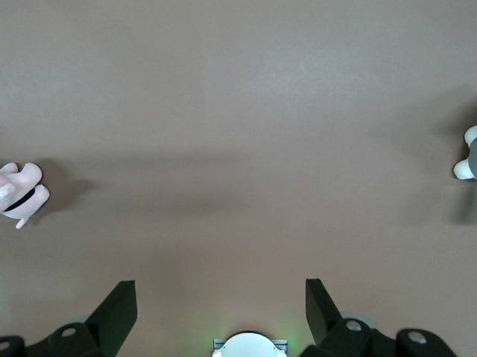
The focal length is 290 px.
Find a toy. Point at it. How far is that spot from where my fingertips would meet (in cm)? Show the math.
Where the fingertips would meet: at (221, 284), depth ~ 16.4 cm
Toy: at (22, 196), depth ~ 59.0 cm
Ahead = object depth - fingertip depth = 59.0 - 16.4 = 42.6 cm
Right of the fingertips ~ -43.9 cm
Down from the fingertips ~ -2.4 cm
Distance = sqrt(ahead**2 + right**2 + down**2) = sqrt(42.6**2 + (-43.9)**2 + (-2.4)**2) = 61.2 cm
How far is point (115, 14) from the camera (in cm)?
56.0
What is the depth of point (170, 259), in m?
0.680
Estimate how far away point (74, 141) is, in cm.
62.2
